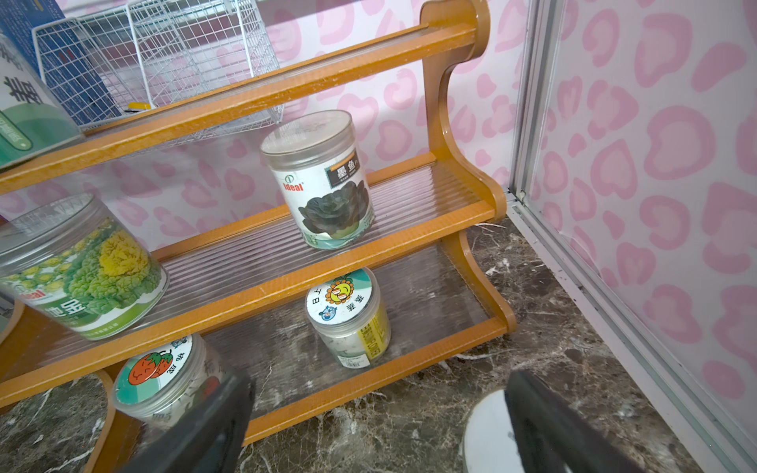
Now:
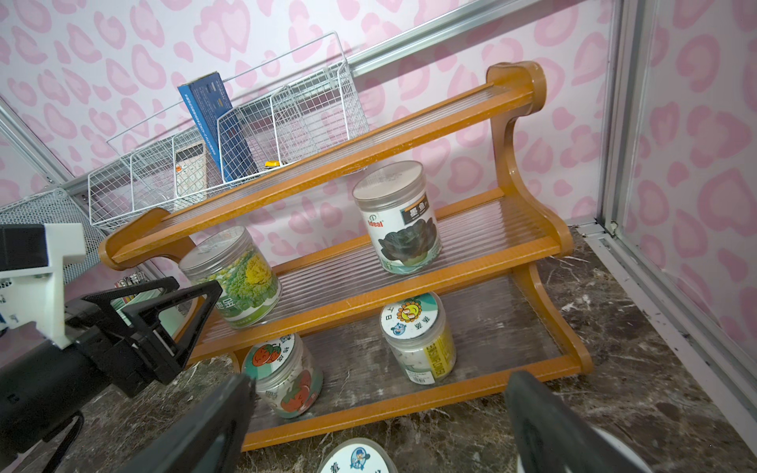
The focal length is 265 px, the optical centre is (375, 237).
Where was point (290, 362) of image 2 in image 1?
[187, 372]
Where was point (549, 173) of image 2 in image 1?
[472, 142]
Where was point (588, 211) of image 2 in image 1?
[503, 181]
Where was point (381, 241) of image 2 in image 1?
[302, 210]
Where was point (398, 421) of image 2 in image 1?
[331, 413]
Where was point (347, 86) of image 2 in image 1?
[249, 13]
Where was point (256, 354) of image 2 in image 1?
[134, 369]
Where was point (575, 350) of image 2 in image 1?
[501, 312]
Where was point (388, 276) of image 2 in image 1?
[313, 252]
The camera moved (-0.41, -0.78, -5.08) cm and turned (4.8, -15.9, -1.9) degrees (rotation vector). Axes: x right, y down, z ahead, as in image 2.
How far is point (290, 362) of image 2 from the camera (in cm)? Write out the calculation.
Match in image 1: (187, 372)
Lens distortion: small, but non-square pixels can throw off triangulation
Depth ~ 35.7 cm
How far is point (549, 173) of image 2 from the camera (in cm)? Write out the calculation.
Match in image 1: (472, 142)
Lens distortion: small
Corrected for the turn = (472, 142) rotated by (-4.8, 15.9, 1.9) degrees = (566, 159)
Disparity in x = 566 - 549 = 17 px
Pixels from centre = 566 - 375 = 191 px
Depth = (focal length * move right - pixels from centre * move ahead) / disparity = (265 * (-0.41) - 191 * (-5.08)) / 17 = (-108.65 - (-970.28)) / 17 = 861.63 / 17 = 50.7 cm
